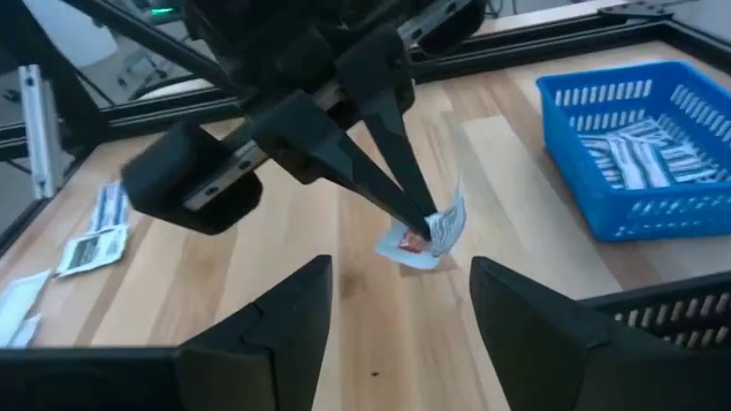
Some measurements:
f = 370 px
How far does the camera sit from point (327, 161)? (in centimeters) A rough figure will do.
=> 15
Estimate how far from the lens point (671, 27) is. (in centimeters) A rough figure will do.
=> 43
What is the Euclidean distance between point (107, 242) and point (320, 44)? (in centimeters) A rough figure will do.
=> 30
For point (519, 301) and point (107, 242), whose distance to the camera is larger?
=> point (107, 242)
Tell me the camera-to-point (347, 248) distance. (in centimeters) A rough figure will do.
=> 29
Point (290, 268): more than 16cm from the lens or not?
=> yes
